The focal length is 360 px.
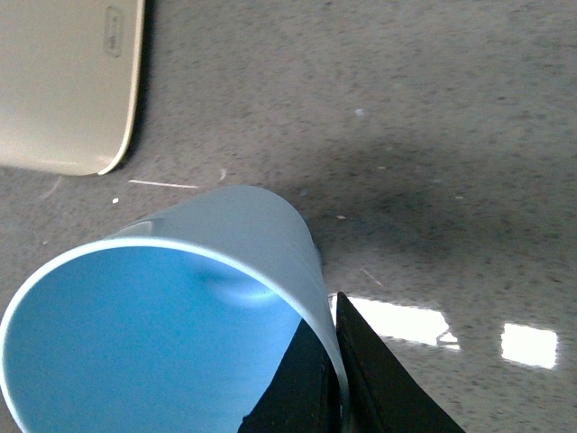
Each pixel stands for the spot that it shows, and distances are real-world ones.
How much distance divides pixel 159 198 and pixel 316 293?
0.263m

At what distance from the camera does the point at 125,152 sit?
33.8 cm

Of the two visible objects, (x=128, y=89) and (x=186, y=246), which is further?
(x=128, y=89)

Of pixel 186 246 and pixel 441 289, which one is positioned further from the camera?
pixel 441 289

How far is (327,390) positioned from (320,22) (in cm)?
26.2

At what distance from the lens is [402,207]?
236 mm

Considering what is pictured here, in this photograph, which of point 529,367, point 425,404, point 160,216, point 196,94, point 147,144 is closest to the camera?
point 425,404

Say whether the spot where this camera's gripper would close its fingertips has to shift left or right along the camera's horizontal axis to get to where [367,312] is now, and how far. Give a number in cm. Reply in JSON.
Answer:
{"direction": "right", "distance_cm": 4.6}

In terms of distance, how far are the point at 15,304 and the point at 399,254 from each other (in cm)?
20.7

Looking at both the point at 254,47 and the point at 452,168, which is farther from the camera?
the point at 254,47

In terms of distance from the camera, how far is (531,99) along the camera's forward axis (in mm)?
207

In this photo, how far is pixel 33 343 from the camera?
0.088 m

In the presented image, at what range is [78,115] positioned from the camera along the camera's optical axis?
0.907 ft

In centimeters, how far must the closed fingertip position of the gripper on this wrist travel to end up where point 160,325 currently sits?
7.3

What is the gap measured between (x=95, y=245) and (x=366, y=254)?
198mm

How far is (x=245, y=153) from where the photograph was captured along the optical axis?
0.939 ft

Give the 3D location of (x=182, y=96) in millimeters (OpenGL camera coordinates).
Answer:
(-93, 108, -313)

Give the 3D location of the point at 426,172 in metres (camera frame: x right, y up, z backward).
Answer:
(0.089, 0.031, -0.230)

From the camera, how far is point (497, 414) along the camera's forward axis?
0.697ft

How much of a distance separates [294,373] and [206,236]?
0.033m

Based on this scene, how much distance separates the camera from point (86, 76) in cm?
27.4

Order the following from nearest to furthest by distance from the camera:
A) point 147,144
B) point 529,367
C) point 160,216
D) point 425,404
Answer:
point 425,404
point 160,216
point 529,367
point 147,144

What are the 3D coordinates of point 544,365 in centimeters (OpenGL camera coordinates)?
(14.6, -8.3, -20.3)

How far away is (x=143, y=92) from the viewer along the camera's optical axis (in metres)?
0.331

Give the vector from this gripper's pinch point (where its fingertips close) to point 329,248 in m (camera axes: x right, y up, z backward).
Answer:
(0.021, 0.003, -0.156)

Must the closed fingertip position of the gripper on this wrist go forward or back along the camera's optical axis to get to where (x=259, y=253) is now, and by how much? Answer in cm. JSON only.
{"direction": "back", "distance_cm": 1.8}

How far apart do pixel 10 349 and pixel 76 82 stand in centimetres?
24.8
